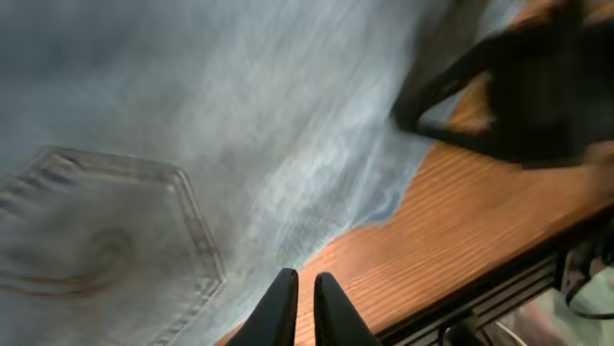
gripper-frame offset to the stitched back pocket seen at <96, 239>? left: 130 mm; down: 48 mm; forward: 83 mm
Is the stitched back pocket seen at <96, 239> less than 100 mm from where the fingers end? no
